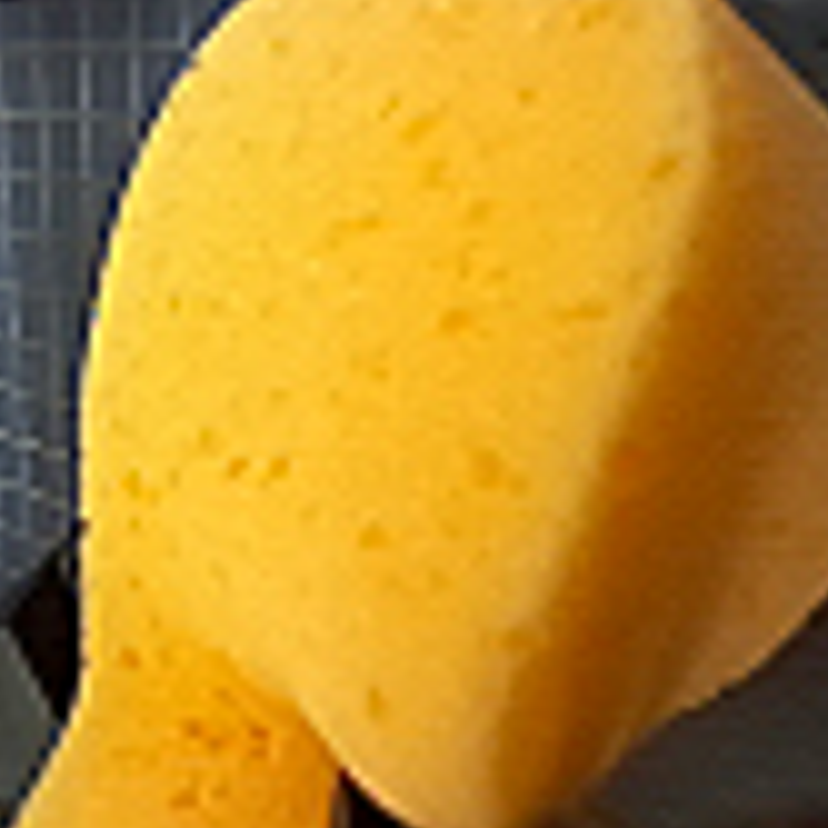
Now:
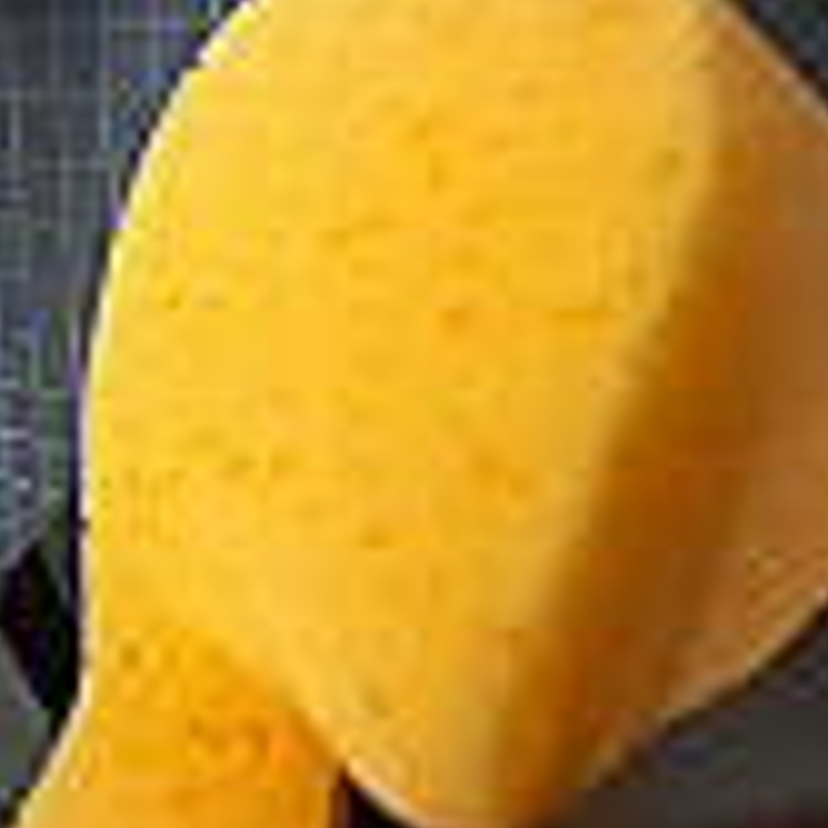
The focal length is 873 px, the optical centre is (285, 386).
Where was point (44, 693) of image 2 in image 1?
[52, 695]
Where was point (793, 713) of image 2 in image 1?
[793, 741]
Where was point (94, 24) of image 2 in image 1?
[125, 45]
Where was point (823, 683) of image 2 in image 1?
[822, 712]
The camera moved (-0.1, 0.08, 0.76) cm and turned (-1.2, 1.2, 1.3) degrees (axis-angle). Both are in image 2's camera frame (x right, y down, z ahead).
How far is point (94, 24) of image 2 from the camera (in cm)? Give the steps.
Match in image 1: (125, 45)
Lens distortion: small
With the camera's turn undone = (125, 45) rotated by (1.2, -1.2, -1.3) degrees = (97, 26)
Shift in x = 97 - 94 = 3 px, too small to triangulate
Depth by eye: about 66.4 cm
